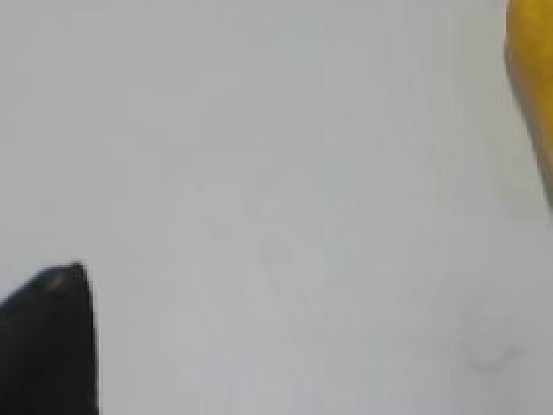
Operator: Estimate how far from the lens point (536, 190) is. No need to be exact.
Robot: Around 0.38m.
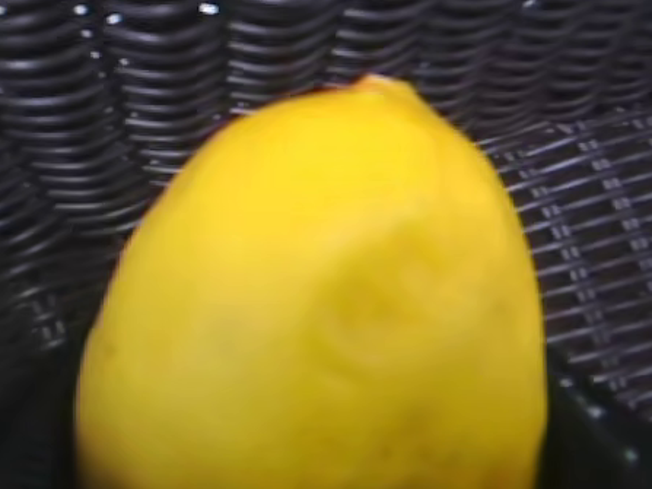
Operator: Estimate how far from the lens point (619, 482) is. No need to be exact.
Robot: Around 0.10m.
